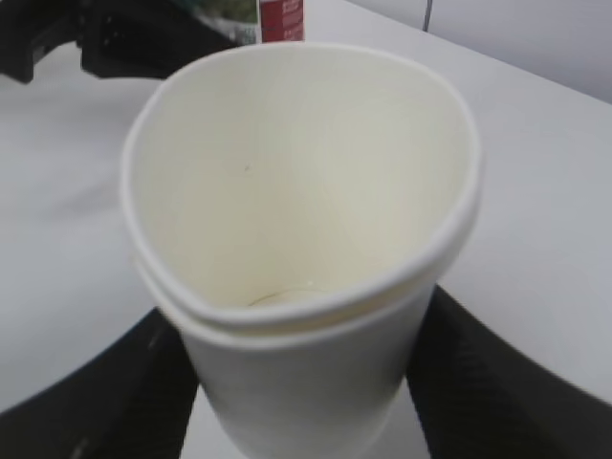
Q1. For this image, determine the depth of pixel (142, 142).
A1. 8.7 centimetres

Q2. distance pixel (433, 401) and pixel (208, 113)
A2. 7.8 centimetres

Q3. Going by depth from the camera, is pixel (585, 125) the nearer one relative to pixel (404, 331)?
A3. no

